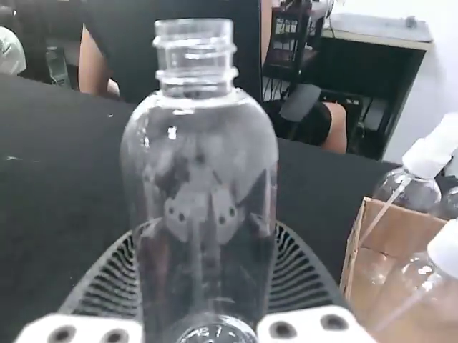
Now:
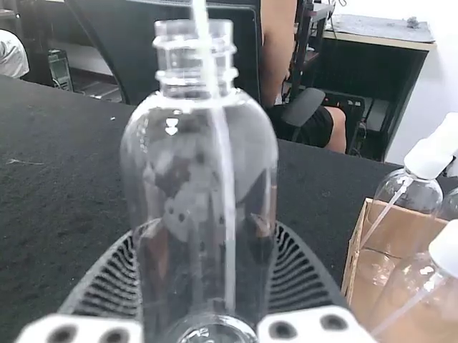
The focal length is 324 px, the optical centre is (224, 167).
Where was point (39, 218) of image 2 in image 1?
[38, 216]
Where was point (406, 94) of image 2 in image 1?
[404, 93]
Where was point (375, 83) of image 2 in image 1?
[373, 83]
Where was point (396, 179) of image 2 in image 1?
[394, 178]
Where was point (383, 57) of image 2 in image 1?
[382, 56]
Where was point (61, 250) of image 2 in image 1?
[59, 248]
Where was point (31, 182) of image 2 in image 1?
[30, 180]
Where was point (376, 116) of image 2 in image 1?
[374, 115]
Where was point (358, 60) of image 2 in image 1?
[357, 59]
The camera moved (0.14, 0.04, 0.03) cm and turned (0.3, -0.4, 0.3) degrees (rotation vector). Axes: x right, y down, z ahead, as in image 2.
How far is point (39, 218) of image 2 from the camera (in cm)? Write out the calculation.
In image 1: (38, 216)
Lens distortion: small
With the camera's turn undone = (38, 216) rotated by (-0.3, 0.4, -0.3) degrees = (41, 219)
Parallax in x = 41 - 39 = 2 px, too small to triangulate
Depth by eye: about 38.6 cm
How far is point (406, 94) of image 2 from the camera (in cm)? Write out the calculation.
In image 1: (404, 93)
Lens distortion: small
With the camera's turn undone = (404, 93) rotated by (-0.3, 0.4, -0.3) degrees = (406, 94)
Parallax in x = 406 - 406 = 0 px, too small to triangulate
Depth by eye: about 188.7 cm
